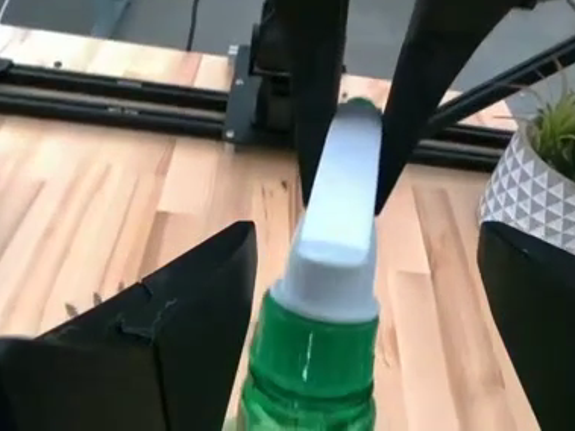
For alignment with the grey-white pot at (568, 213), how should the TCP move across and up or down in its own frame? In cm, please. right 21.5, then down 14.7
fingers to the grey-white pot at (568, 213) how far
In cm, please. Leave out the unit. 41.3
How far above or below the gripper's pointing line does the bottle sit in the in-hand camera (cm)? down 2.4
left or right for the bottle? left
